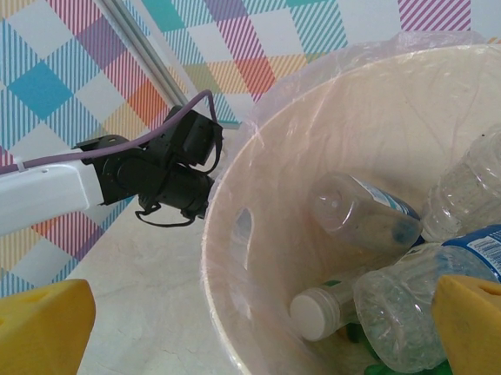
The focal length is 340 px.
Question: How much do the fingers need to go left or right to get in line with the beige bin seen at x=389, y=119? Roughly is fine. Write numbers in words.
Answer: right: twelve centimetres

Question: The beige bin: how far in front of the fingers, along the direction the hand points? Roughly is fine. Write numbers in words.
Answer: twenty-three centimetres

